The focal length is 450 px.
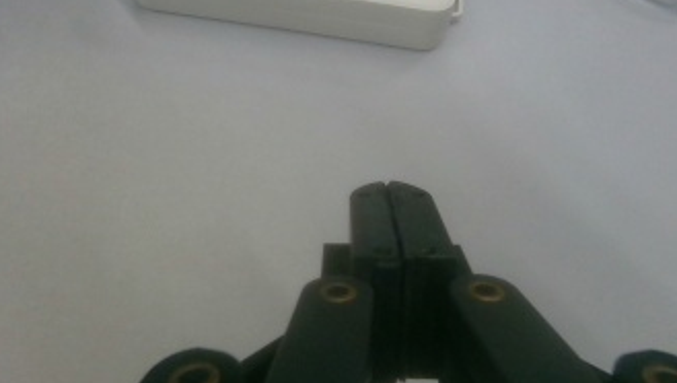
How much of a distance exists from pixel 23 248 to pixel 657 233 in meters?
0.277

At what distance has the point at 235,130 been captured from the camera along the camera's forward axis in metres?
0.213

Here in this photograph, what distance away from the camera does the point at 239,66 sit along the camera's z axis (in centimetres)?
22.7

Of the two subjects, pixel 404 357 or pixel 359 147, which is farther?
pixel 359 147

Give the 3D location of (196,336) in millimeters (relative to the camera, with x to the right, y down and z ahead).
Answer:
(-55, 56, 175)

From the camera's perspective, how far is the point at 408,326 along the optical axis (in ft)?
0.265

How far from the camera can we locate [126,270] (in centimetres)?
18.4

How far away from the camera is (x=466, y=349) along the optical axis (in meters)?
0.065

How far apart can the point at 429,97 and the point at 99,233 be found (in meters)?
0.164

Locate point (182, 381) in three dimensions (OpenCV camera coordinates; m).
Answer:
(-0.020, 0.025, 0.059)

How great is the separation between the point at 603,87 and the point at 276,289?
0.655 ft

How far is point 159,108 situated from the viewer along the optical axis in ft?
0.705

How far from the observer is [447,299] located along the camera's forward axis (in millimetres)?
73

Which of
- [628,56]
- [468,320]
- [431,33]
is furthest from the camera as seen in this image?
[628,56]

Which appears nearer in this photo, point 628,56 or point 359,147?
point 359,147

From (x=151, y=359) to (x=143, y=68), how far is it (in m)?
0.138

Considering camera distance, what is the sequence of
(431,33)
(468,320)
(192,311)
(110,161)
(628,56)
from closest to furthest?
(468,320) < (192,311) < (110,161) < (431,33) < (628,56)

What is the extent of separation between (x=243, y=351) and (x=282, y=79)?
13.0 cm

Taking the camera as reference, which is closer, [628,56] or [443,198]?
[443,198]

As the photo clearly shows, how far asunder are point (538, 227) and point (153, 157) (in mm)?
178

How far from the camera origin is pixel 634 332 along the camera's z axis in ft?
0.604

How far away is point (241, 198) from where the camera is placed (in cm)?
19.9

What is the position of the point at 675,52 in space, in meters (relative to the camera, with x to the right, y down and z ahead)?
(0.192, -0.079, 0.248)
